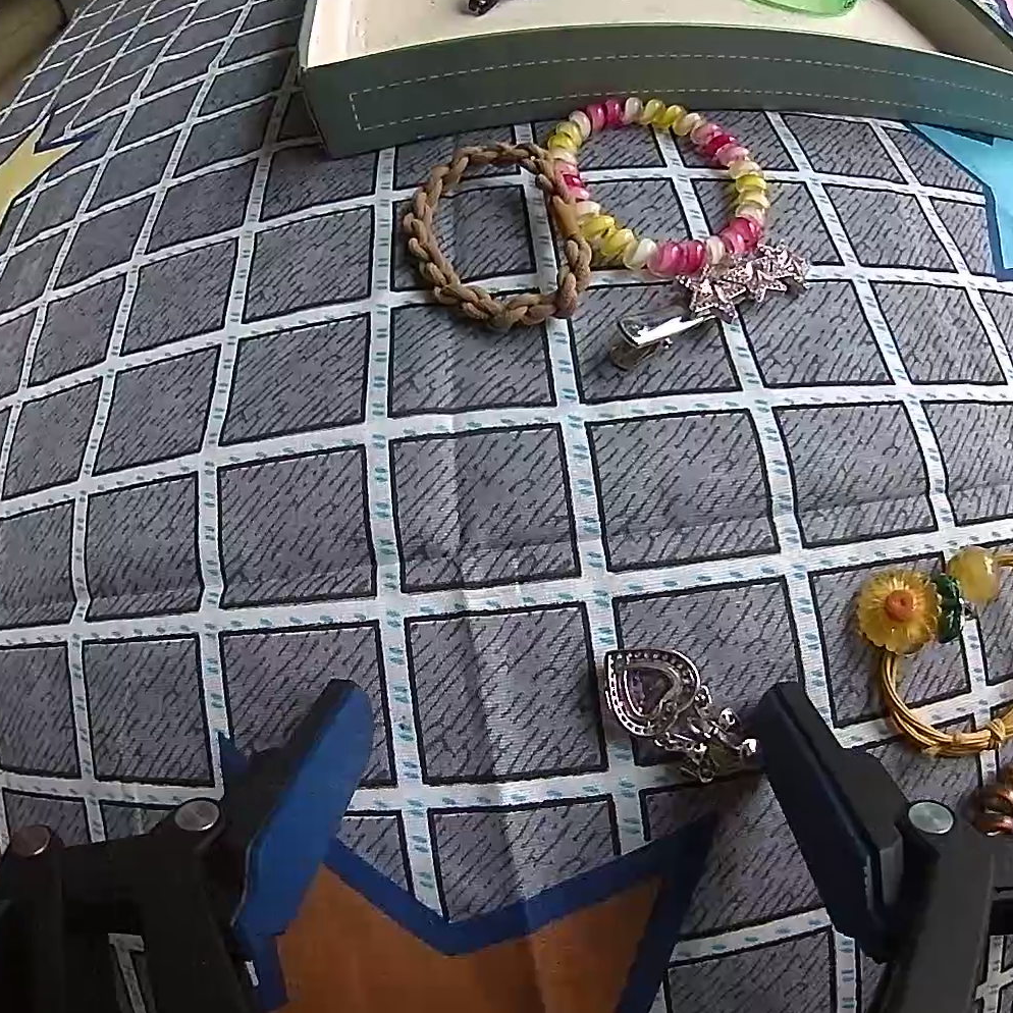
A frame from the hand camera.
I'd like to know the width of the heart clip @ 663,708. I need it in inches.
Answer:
About 0.6 inches.
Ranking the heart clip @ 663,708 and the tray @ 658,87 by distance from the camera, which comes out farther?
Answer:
The tray.
